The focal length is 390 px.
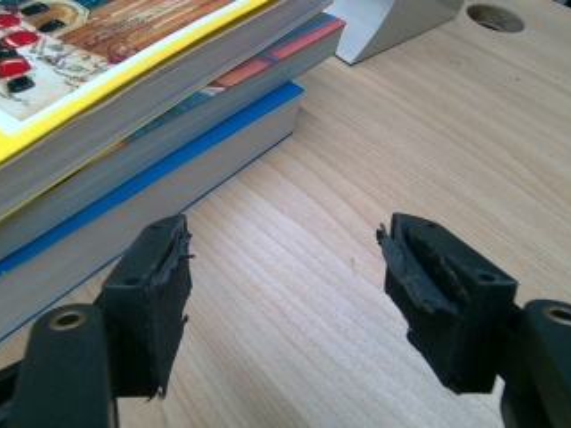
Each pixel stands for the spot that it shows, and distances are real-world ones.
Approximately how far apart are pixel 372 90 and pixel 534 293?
15.1 centimetres

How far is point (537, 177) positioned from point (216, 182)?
0.182 metres

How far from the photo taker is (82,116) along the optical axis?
0.364ft

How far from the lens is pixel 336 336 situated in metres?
0.157

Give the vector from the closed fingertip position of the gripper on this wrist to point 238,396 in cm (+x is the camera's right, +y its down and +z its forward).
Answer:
(-1.7, 5.9, 2.5)

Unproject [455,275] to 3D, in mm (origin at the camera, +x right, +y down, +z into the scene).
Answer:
(33, 12, 78)

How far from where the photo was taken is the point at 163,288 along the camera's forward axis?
0.243 ft

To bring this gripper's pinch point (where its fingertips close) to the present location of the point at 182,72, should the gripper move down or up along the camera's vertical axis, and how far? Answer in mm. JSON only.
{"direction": "up", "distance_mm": 58}

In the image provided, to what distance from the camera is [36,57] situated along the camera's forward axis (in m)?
0.130

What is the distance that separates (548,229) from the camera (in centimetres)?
20.8

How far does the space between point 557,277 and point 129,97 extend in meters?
0.203

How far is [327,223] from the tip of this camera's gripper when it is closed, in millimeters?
79

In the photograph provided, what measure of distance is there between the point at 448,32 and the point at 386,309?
0.259 m

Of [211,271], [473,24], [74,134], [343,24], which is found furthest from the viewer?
[473,24]

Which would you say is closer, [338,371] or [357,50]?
[338,371]

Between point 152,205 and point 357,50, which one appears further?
point 357,50

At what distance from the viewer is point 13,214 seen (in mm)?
112

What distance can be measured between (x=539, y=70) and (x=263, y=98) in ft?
0.785

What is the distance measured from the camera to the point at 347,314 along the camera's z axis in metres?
0.163

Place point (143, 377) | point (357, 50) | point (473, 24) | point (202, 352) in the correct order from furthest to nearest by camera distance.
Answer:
1. point (473, 24)
2. point (357, 50)
3. point (202, 352)
4. point (143, 377)

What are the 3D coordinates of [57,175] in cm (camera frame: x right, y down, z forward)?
(-7.0, -1.2, 11.4)

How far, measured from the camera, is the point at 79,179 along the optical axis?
0.125m

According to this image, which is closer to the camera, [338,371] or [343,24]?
[338,371]

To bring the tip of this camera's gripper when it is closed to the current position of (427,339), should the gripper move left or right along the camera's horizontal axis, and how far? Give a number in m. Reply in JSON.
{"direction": "right", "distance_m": 0.030}

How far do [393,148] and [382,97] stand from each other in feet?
0.158

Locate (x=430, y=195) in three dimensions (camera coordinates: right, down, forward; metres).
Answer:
(0.076, -0.010, 0.210)

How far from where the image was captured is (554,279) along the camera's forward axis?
0.190m
